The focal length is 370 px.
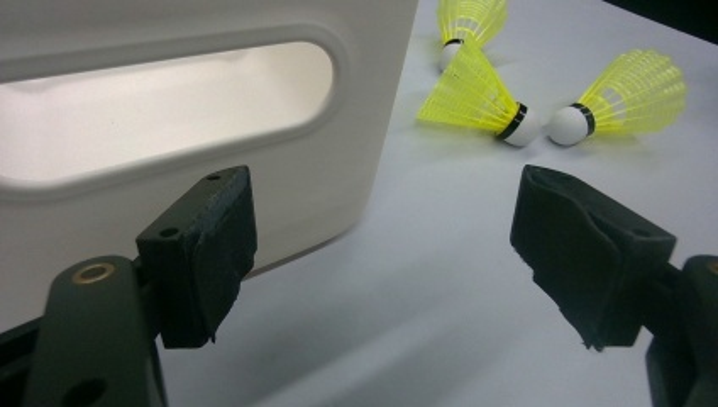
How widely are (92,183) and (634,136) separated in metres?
0.356

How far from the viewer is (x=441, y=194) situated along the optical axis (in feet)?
0.733

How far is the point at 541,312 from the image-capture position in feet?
0.577

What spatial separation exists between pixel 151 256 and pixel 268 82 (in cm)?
23.8

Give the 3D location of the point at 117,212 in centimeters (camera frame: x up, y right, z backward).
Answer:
(-0.3, -6.9, -10.5)

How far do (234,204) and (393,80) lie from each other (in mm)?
72

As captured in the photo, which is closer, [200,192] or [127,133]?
[200,192]

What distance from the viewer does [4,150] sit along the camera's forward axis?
20.1cm

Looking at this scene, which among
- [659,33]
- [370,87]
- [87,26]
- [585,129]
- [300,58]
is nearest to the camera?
[87,26]

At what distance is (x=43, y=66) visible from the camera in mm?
72

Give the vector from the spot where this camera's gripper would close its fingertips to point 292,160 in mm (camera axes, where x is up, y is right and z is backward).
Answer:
(17, -33, -15)

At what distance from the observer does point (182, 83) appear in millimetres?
266

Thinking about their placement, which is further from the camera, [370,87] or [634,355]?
[634,355]

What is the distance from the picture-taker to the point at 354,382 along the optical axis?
0.146 meters

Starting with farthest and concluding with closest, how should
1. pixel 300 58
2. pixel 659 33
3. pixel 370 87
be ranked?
pixel 659 33, pixel 300 58, pixel 370 87

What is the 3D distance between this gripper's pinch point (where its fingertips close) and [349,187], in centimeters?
5.1

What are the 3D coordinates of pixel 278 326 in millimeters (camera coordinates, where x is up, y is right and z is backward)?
(-53, -35, -158)

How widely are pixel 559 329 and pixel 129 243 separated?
0.179 m

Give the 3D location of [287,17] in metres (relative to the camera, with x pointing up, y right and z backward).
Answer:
(0.046, -0.018, -0.091)

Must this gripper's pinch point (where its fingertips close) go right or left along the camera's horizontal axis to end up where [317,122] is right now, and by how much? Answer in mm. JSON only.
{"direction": "left", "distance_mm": 23}

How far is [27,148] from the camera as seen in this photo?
0.674 feet

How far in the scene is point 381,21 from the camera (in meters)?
0.108

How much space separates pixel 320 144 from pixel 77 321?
0.286 feet

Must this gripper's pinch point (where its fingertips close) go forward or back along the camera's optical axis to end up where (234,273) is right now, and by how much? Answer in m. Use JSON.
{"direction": "back", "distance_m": 0.023}

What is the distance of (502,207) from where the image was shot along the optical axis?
0.221 metres

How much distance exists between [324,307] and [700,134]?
0.348 meters

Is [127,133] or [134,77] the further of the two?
[134,77]
